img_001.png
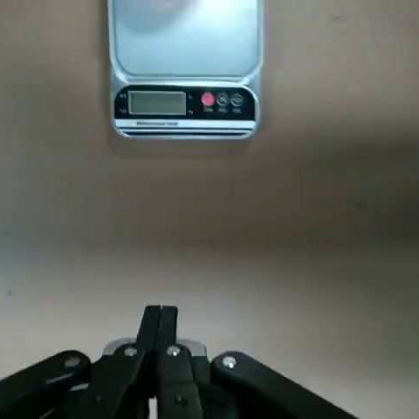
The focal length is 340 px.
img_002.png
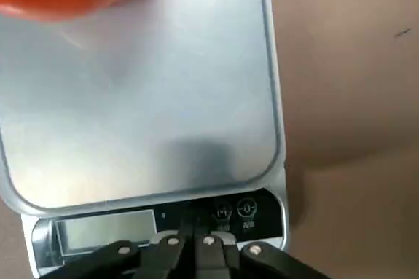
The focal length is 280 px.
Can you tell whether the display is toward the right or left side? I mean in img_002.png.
left
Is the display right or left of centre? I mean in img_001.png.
left
